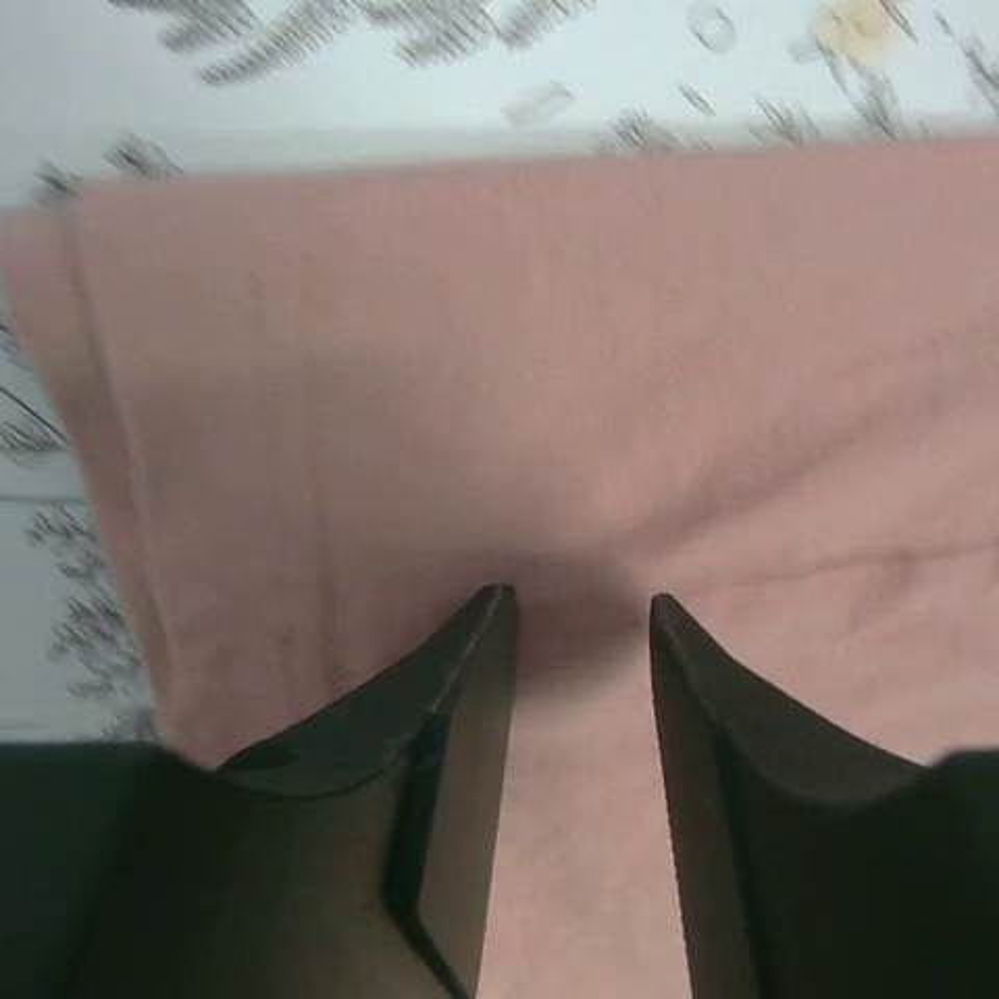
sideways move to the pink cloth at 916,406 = right 0.070 meters
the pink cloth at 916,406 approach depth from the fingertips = 0.042 meters
